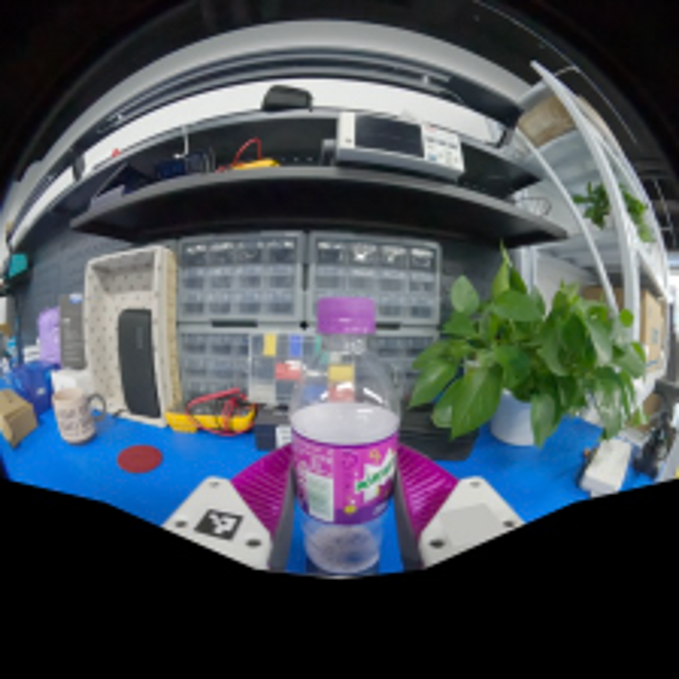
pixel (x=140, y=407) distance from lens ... 40.4 centimeters
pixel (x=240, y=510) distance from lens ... 7.7 centimeters
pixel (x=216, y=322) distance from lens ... 48.5 centimeters
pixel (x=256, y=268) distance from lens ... 48.0 centimeters
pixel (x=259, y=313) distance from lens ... 49.2 centimeters
